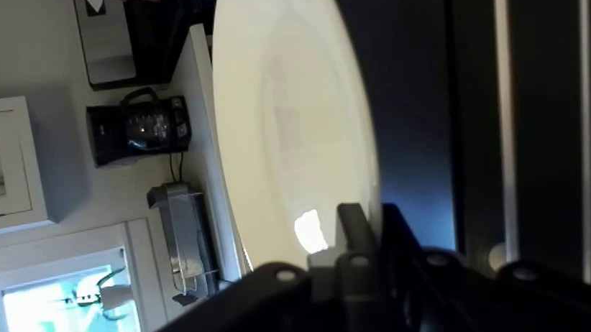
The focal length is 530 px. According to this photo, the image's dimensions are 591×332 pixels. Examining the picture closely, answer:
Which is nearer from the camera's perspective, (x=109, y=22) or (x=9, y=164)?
(x=9, y=164)

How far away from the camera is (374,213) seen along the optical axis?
6.05 inches

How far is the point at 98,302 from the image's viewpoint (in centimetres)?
184.2

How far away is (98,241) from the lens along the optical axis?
181.9cm

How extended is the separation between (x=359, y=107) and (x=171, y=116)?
1.614m

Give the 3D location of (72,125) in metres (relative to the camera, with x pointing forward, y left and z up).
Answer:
(1.830, 0.784, 0.143)

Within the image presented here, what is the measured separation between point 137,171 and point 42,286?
1.715ft

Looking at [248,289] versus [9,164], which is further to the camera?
[9,164]

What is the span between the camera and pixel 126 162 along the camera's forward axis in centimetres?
178.3

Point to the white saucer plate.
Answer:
[285,98]

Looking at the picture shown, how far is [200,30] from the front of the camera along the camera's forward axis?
1426mm

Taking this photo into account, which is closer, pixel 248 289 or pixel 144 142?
pixel 248 289

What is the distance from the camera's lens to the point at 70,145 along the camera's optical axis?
5.972ft

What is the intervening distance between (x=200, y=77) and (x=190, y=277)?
26.49 inches

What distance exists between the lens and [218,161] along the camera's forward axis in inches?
56.51

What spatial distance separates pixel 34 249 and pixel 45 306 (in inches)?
9.25

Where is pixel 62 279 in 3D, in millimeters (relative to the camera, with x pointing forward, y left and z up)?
(1833, 824, -402)

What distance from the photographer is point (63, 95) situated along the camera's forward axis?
183.1cm
